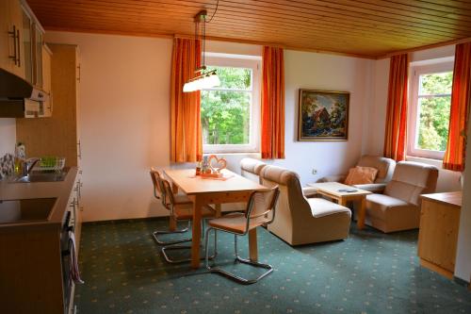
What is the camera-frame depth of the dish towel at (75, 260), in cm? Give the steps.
Edge pixels: (68, 231), (79, 284)
Real span across the line of sight ~ 31.2 cm
Span in pixels = sqrt((79 - 68)**2 + (284 - 231)**2) = 54 px
Focal length ~ 370 px
Depth = focal length * real span / span in pixels = 370 * 31.2 / 54 = 213.8 cm
